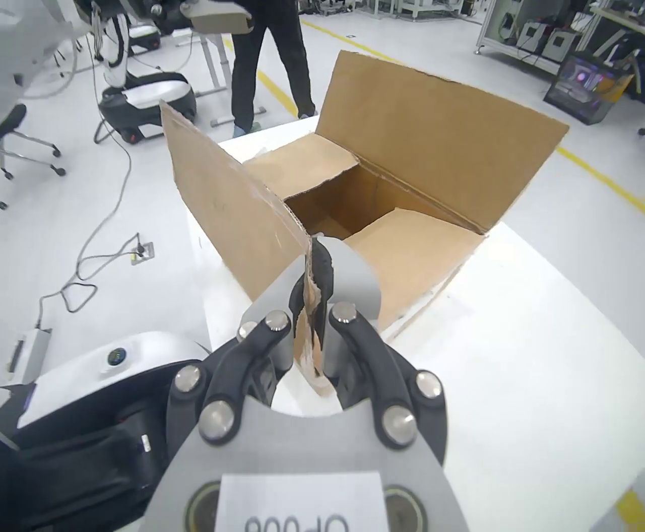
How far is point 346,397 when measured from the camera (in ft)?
0.27

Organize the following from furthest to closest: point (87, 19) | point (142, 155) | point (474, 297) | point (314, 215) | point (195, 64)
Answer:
point (195, 64), point (142, 155), point (314, 215), point (474, 297), point (87, 19)

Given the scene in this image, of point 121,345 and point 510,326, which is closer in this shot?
point 510,326

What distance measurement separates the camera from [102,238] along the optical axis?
136.9 cm

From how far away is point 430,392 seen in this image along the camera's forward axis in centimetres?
6.5

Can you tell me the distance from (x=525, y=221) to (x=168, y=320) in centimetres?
182.7

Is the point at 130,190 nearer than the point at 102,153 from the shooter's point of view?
Yes

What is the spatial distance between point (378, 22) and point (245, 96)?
3372 mm

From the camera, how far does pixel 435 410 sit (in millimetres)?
62

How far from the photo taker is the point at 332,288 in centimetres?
9.8

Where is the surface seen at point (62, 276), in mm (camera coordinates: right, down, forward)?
(-1300, 90, 1232)

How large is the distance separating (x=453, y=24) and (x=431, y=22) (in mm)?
318

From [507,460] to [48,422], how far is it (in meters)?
0.93

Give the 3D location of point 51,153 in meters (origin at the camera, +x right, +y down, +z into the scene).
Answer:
(-2.197, -0.913, 1.929)

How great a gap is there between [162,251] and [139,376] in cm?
84.4

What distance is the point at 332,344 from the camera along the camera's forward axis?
8.5cm

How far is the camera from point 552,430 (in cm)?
27.3

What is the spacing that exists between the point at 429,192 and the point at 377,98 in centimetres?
13.4

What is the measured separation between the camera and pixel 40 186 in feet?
5.56

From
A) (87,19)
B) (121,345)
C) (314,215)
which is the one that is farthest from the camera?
(121,345)

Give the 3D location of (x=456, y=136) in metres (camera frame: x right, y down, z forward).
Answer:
(0.140, -0.117, 0.220)

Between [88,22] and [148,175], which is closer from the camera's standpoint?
[88,22]

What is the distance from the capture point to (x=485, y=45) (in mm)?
2364
